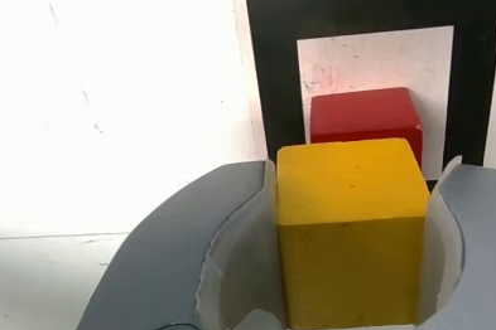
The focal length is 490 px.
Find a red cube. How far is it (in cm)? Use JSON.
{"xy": [372, 113], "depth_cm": 18.9}
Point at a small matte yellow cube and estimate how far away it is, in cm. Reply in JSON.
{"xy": [352, 198], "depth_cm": 12.3}
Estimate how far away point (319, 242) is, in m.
0.118
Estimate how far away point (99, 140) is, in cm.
23.1
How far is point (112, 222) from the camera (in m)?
0.258
